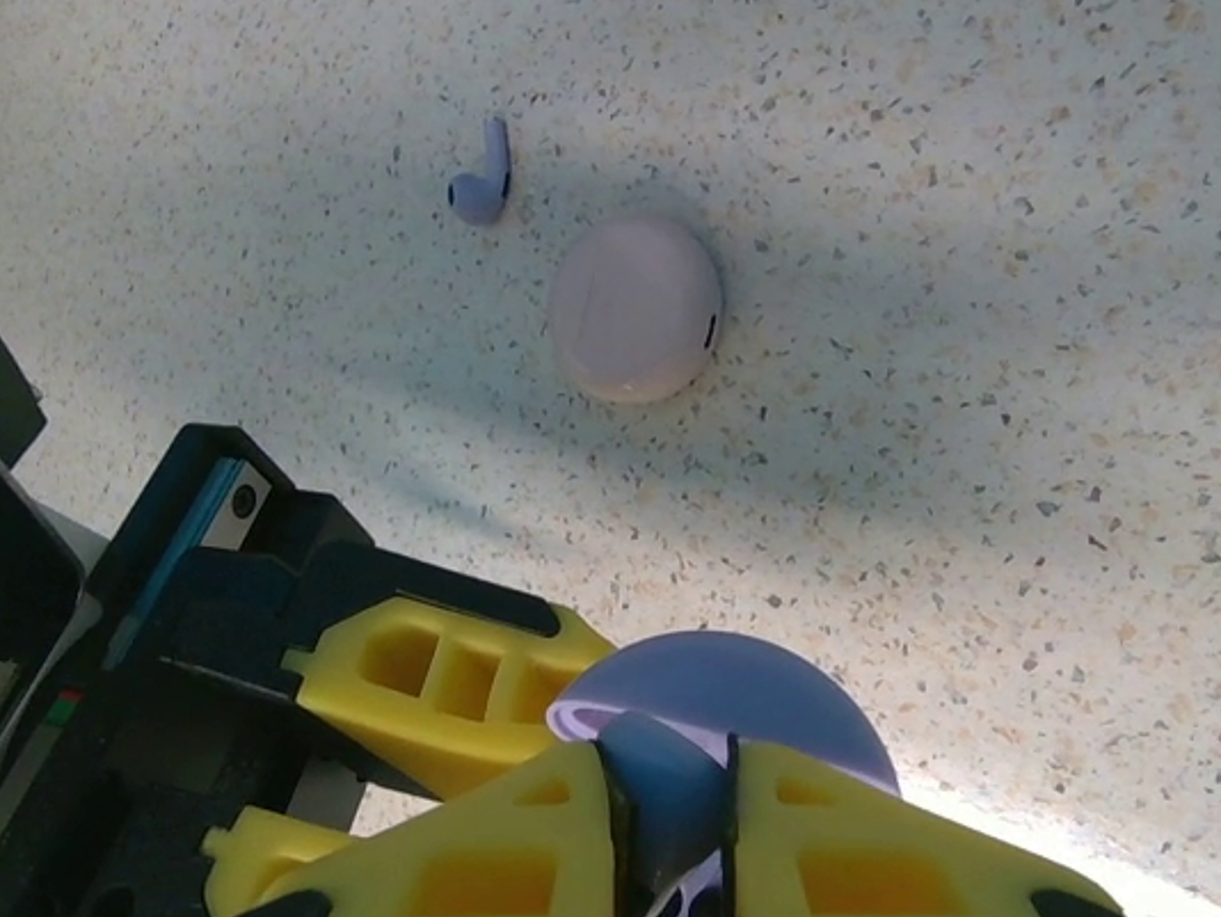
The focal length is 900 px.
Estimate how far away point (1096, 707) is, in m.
0.189
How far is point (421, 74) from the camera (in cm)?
29.3
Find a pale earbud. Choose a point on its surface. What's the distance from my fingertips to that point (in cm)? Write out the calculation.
Where the fingertips would meet: at (675, 794), depth ~ 9.3 cm
Pale earbud: at (479, 195), depth ~ 26.8 cm
Ahead = object depth - fingertip depth = 26.8 - 9.3 = 17.5 cm
Right of the fingertips ~ -5.6 cm
Down from the fingertips ~ -11.4 cm
Straight-line distance = sqrt(ahead**2 + right**2 + down**2) = sqrt(17.5**2 + (-5.6)**2 + (-11.4)**2) = 21.6 cm
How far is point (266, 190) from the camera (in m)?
0.345
